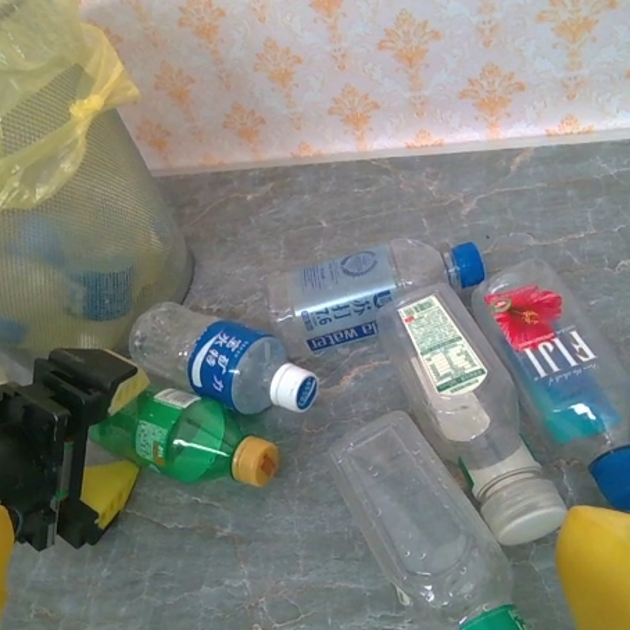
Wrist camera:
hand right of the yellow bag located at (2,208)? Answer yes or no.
yes

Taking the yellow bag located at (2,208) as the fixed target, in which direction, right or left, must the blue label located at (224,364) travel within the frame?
left

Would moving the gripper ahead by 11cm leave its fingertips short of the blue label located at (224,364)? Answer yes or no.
yes

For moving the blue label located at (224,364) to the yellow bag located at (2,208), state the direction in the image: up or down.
up

